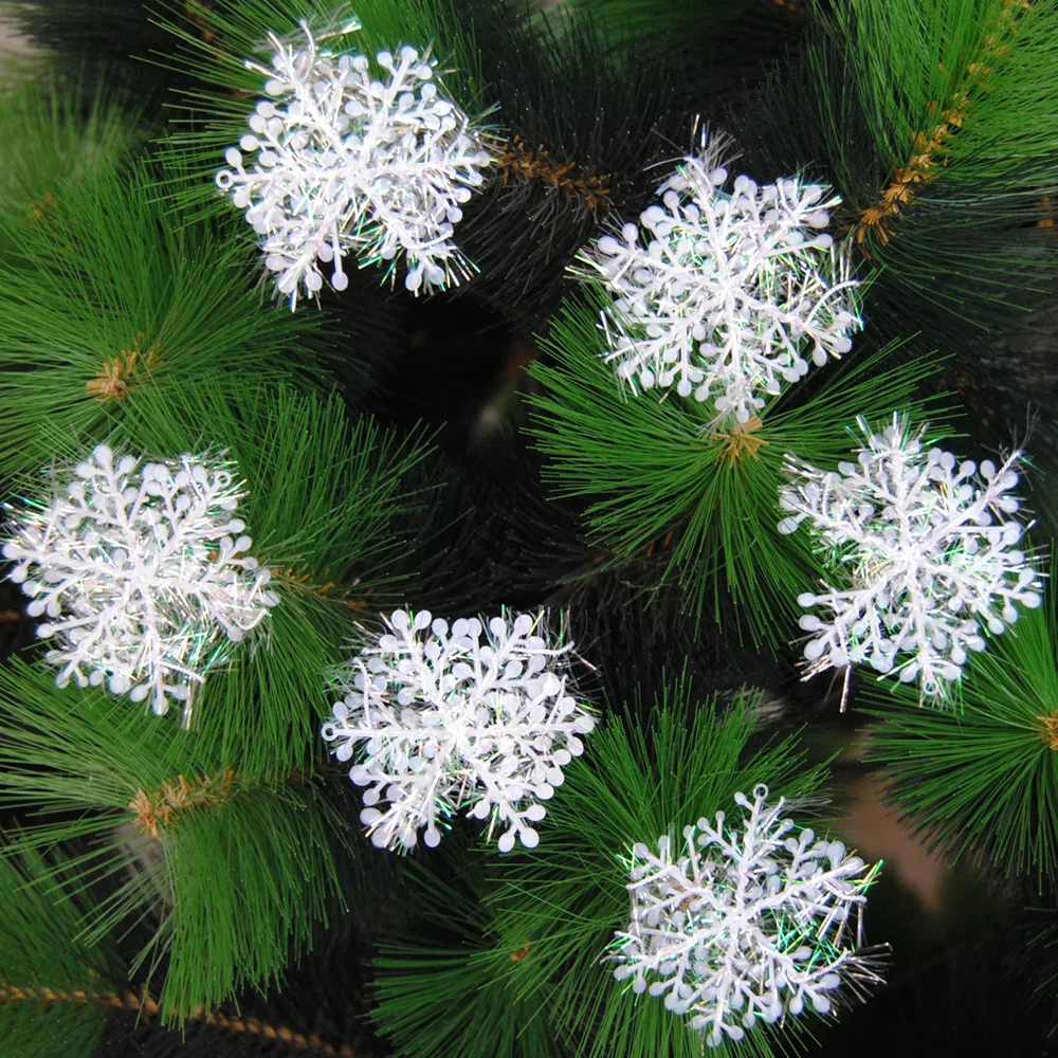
the plastic snowflake decoration located at (354, 166)–point (985, 710) distance:
25.4 cm.
point (119, 390)–point (741, 502) distance:
19.4 cm.
viewer distance to the plastic snowflake decoration located at (354, 166):
38.5 cm.
camera range to point (741, 502):
42.0 cm.
lens-to-point (135, 407) distance:
43.6 cm.
